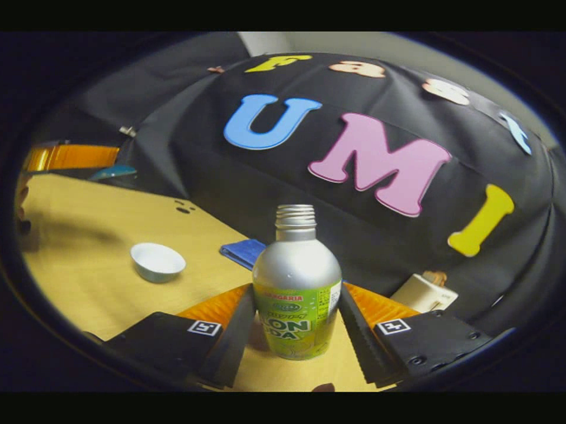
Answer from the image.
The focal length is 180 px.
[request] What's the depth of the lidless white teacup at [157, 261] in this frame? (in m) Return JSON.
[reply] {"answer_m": 0.252}
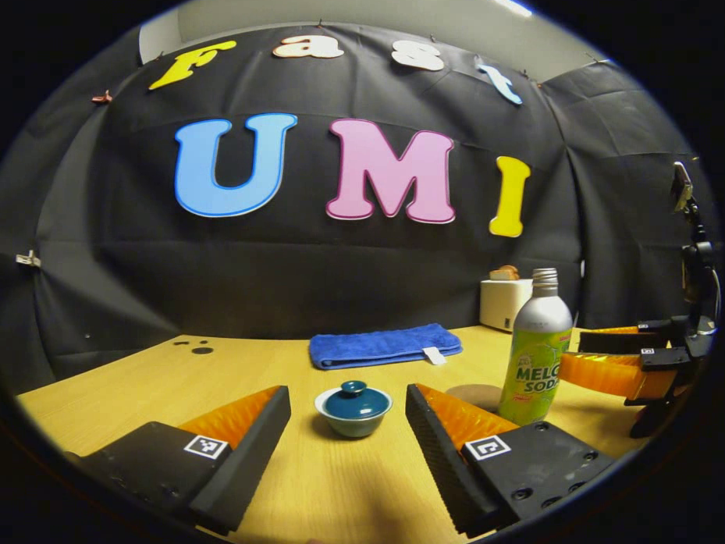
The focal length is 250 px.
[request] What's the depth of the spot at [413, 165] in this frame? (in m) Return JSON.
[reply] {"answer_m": 0.660}
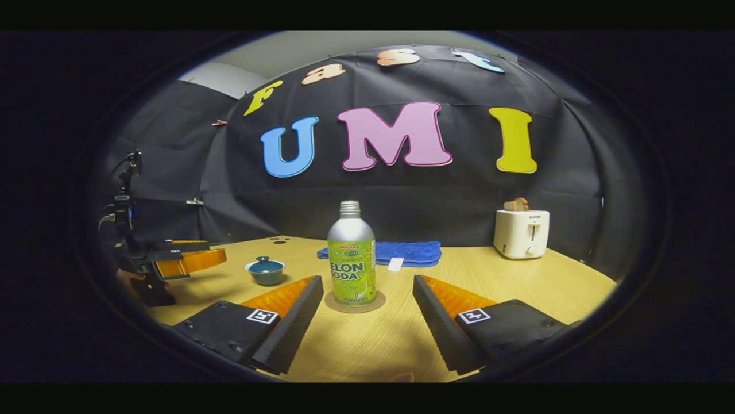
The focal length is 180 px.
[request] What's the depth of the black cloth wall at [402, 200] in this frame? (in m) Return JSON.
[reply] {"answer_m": 0.559}
